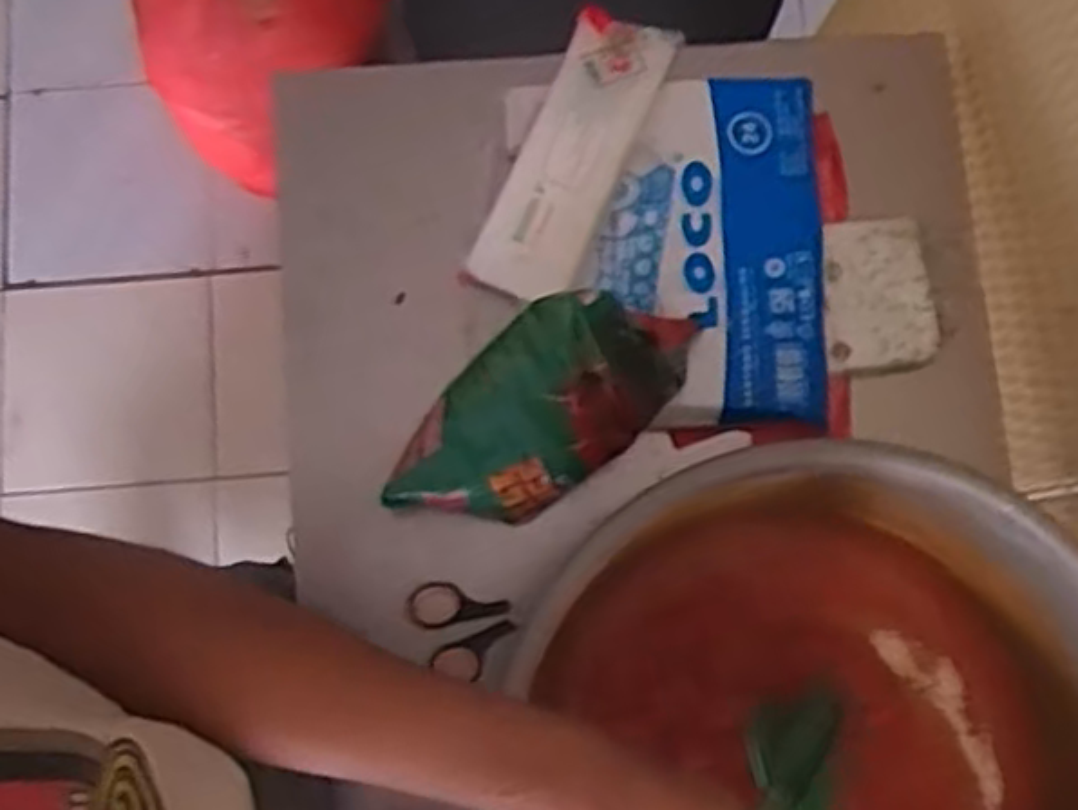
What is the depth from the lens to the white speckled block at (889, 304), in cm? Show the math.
Edges: (883, 218), (883, 370)
Real size across the view ~ 10.7 cm
Size in pixels = 370 - 218 = 152 px
Focal length ~ 1120 px
Distance = focal length * real size / size in pixels = 1120 * 10.7 / 152 = 78.8 cm
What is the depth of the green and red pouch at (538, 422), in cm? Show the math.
Edges: (391, 507), (608, 292)
Real size across the view ~ 19.4 cm
Size in pixels = sqrt((608 - 391)**2 + (507 - 292)**2) = 305 px
Distance = focal length * real size / size in pixels = 1120 * 19.4 / 305 = 71.2 cm
